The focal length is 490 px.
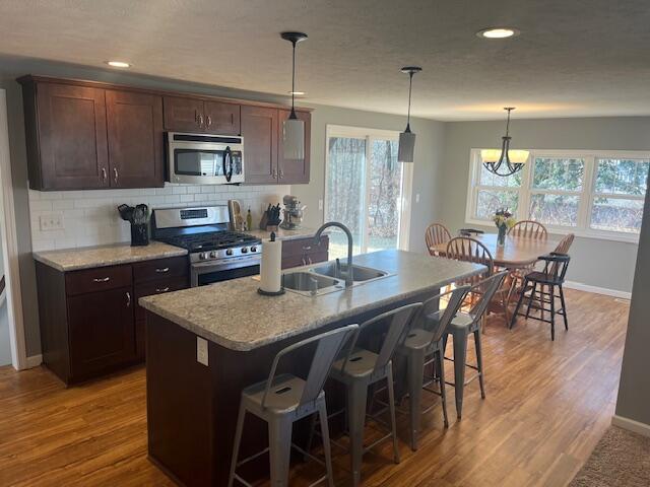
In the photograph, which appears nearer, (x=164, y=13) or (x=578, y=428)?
(x=164, y=13)

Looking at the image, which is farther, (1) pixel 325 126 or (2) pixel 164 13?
(1) pixel 325 126

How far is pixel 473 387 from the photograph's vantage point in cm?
370

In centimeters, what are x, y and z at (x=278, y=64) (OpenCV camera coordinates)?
(-30, -116, 316)

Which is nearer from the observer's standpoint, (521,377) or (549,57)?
(549,57)

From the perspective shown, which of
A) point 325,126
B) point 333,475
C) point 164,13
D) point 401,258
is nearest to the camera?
point 164,13

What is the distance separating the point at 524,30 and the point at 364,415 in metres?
1.96

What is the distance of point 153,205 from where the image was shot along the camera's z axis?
4.29 meters

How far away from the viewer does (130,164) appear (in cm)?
385

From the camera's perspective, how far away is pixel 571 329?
16.6 ft

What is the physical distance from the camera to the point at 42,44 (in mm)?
2732

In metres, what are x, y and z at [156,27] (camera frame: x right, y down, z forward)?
(-0.79, -1.02, 2.30)

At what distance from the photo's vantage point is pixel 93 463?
266 centimetres

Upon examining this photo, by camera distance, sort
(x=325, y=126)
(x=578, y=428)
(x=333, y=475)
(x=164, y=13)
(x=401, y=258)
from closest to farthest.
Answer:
(x=164, y=13), (x=333, y=475), (x=578, y=428), (x=401, y=258), (x=325, y=126)

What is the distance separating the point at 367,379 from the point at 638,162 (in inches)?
215

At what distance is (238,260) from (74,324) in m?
1.34

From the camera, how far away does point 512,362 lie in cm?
418

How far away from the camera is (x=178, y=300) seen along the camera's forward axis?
250cm

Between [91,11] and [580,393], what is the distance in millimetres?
3928

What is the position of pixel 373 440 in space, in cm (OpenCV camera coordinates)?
(29, 119, 294)

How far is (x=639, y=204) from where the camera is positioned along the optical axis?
6.12 meters

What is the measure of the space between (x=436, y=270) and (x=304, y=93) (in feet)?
7.47

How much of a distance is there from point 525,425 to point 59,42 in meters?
3.63
